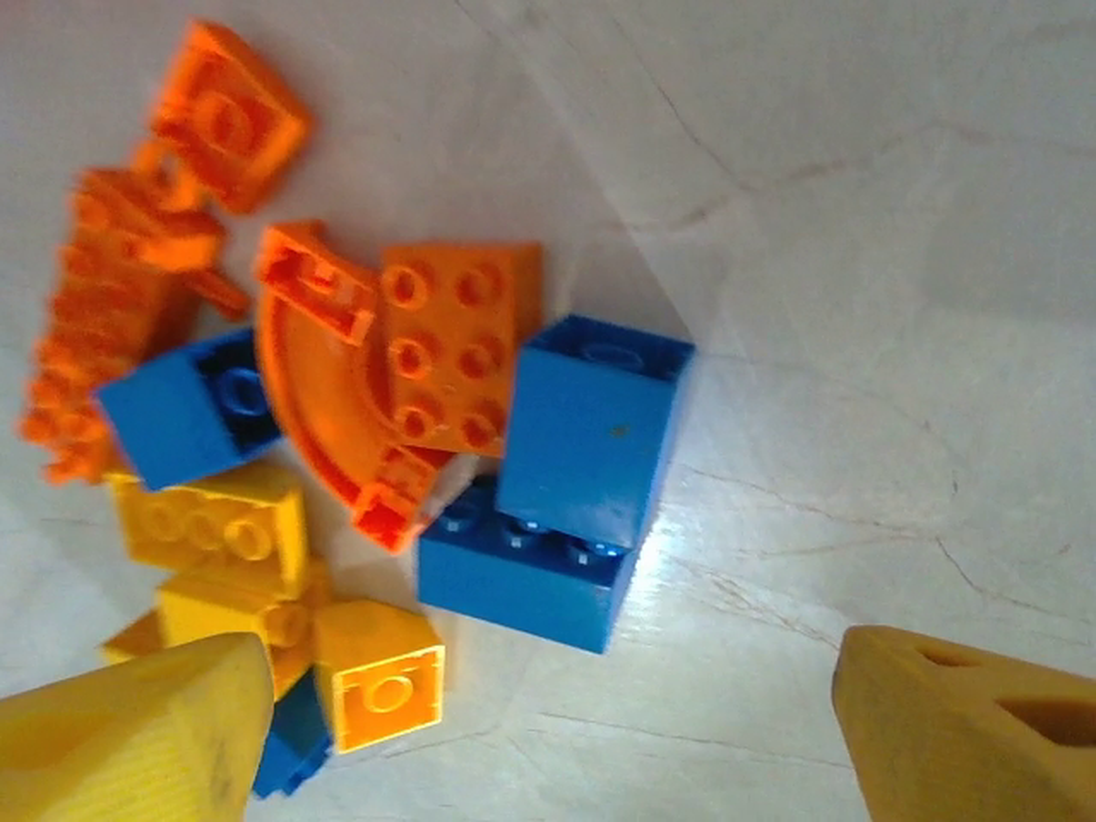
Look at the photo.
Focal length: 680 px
If the photo is cropped starting at the upper edge, would the blue lego @ (192,418) be removed before the blue brick @ (535,581)?

yes

After rotating the image a quarter turn to the right, would the blue brick @ (535,581) sit above or below the blue lego @ (192,418)?

below

To keep a tool well away from the blue brick @ (535,581), on which side of the blue lego @ (192,418) should it wait, left or right in the image?

left

